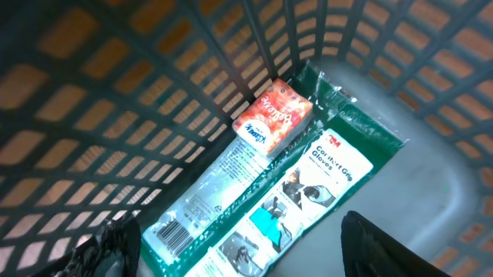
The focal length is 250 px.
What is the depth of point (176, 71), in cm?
17.9
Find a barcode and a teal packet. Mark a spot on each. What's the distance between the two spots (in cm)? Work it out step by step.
Barcode: at (173, 235), depth ~ 28.0 cm
Teal packet: at (344, 146), depth ~ 26.2 cm
Offset across the image ~ 21.0 cm
Depth offset = 28.0 - 26.2 = 1.8 cm
Straight-line distance = sqrt(offset across the image**2 + depth offset**2) = sqrt(21.0**2 + 1.8**2) = 21.1 cm
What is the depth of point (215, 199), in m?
0.277
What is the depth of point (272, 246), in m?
0.258
